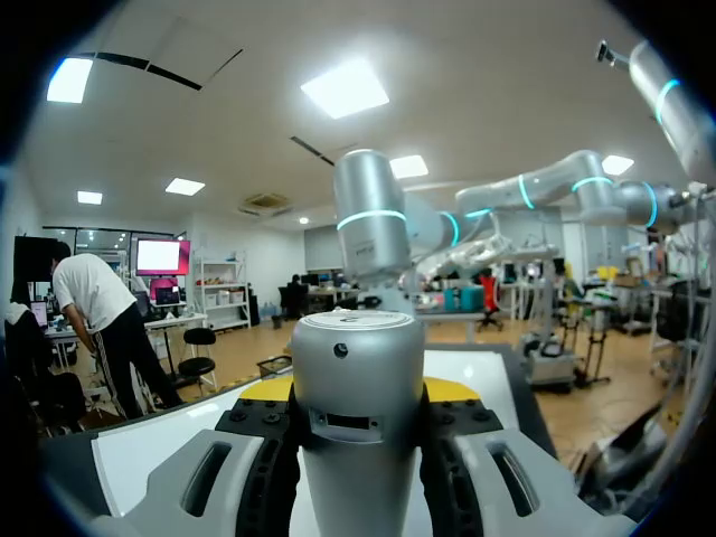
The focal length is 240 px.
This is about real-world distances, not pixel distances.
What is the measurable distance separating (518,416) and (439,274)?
159.0 centimetres

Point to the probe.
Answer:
(358, 415)

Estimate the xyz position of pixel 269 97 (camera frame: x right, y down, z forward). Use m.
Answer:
(-0.850, -1.609, 1.552)

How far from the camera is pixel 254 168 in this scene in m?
2.850

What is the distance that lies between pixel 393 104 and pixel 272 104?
3.768ft

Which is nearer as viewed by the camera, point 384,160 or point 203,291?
point 384,160

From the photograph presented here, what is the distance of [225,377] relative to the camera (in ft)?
6.959

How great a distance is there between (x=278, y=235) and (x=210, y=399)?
584.9 centimetres

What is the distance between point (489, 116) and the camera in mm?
1829

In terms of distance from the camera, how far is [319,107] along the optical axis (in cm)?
182.5

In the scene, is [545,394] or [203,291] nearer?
[545,394]

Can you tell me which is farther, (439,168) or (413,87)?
(439,168)

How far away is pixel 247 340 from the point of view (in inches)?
146.18

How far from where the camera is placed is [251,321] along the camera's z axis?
492.2cm

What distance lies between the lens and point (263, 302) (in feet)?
17.322

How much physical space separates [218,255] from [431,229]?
5.179m

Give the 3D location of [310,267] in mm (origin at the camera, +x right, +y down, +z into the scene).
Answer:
(-1379, -232, 6042)

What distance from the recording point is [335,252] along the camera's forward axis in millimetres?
5788
